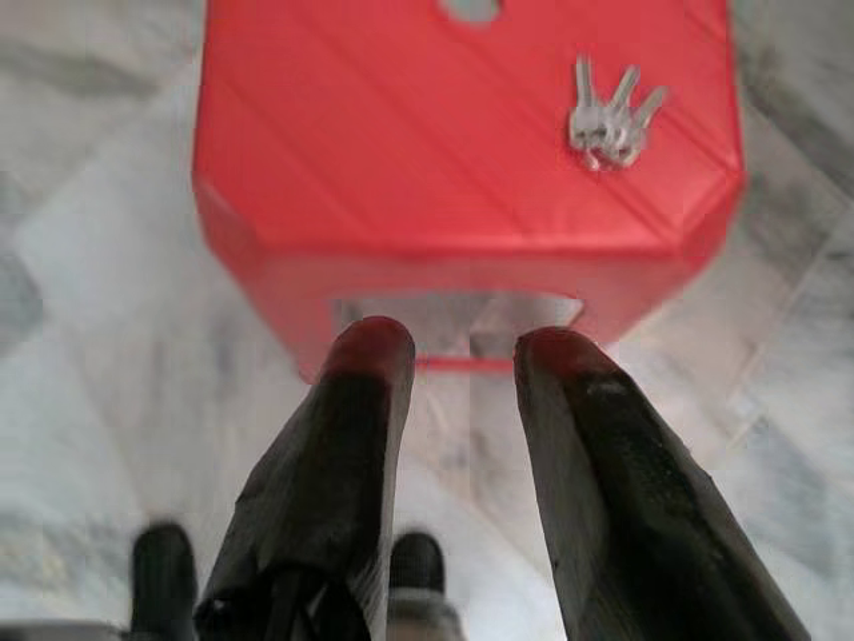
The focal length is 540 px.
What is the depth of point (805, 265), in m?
0.709
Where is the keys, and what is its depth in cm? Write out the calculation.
Position in the image: (611, 118)
Opposite edges: (572, 109), (649, 124)
Apparent size = √((649 − 572)² + (124 − 109)²) = 78 px
Real size ≈ 3.8 cm
Distance = focal length × real size ÷ apparent size = 540 × 3.8 ÷ 78 = 26.3 cm
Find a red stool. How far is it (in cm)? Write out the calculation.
Position in the image: (400, 148)
Opposite edges: (194, 190), (739, 190)
Apparent size = 739 − 194 = 545 px
Real size ≈ 26.1 cm
Distance = focal length × real size ÷ apparent size = 540 × 26.1 ÷ 545 = 25.9 cm
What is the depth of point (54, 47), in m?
0.792
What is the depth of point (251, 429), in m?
0.657
